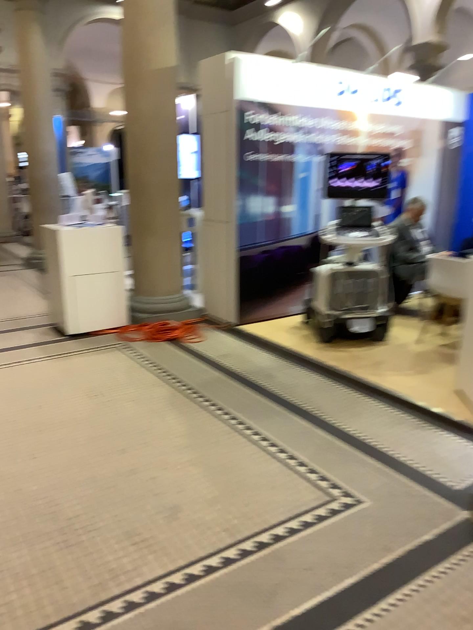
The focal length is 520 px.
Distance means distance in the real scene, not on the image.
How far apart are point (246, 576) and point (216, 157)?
3.77m

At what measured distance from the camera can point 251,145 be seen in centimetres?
481

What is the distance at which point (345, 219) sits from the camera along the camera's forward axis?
14.7 ft

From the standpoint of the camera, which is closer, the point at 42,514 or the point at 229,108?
the point at 42,514

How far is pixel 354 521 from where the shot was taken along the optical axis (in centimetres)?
223

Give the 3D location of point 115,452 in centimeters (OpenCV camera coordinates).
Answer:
(-64, 77, 280)

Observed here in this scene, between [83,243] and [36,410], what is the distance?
1945mm

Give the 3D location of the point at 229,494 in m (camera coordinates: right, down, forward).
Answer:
(-0.03, 0.87, 2.42)

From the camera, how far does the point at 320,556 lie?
2029 mm

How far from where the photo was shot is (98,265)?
4895 mm

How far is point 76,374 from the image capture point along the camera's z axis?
391cm

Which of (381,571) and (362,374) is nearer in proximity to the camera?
(381,571)

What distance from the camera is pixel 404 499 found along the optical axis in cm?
238

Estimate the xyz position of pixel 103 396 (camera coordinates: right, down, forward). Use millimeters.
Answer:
(-890, 595, 3529)

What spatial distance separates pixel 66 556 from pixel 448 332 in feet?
12.4

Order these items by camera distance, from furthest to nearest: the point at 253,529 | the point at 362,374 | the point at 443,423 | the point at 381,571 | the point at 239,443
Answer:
the point at 362,374 > the point at 443,423 > the point at 239,443 > the point at 253,529 > the point at 381,571

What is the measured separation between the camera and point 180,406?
3.39 metres

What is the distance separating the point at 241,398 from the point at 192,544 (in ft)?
4.73

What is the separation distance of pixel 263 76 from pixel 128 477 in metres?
3.76

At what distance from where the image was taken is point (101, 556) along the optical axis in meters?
2.03

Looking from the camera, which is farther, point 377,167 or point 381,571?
point 377,167

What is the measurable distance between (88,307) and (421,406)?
10.1 ft

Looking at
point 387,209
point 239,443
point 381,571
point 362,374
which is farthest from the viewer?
point 387,209
